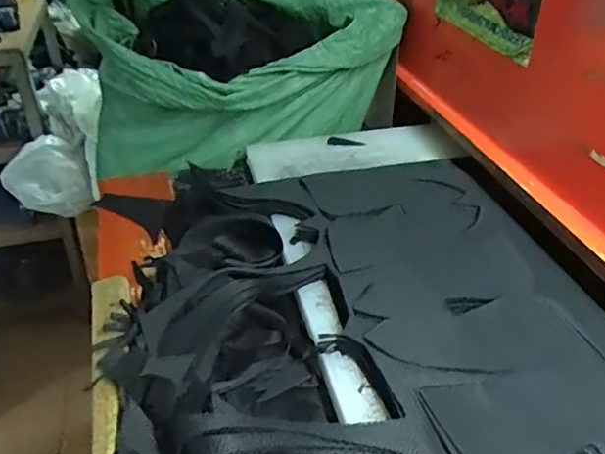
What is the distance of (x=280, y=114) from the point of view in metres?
1.029

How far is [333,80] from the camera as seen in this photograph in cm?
101.7

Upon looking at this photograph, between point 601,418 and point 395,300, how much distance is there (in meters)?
0.242

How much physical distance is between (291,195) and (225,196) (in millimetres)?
99

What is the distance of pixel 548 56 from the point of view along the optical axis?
0.862m

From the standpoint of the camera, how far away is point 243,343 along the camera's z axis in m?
0.666

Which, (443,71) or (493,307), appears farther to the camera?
(443,71)

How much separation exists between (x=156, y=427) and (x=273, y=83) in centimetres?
61.3

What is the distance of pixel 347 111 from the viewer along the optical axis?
1.104m

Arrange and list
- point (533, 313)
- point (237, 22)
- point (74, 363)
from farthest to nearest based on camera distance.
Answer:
point (74, 363) → point (237, 22) → point (533, 313)

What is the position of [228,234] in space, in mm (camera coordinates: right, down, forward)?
(-100, 10, 770)

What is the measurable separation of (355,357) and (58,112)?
123.8cm

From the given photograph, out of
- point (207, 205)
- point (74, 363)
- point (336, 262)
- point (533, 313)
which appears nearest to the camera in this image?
point (533, 313)

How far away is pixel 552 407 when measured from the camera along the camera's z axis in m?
0.535

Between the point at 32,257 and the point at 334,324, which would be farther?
the point at 32,257

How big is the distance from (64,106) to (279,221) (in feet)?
3.083

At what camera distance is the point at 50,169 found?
143.1cm

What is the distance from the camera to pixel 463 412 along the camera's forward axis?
52.9cm

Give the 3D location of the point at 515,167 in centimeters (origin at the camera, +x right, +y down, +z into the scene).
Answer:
(29.7, -8.3, 75.0)

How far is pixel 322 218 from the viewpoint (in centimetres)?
78.1

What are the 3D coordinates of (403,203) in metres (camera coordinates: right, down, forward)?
(0.151, -0.036, 0.816)

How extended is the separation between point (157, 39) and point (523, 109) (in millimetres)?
658
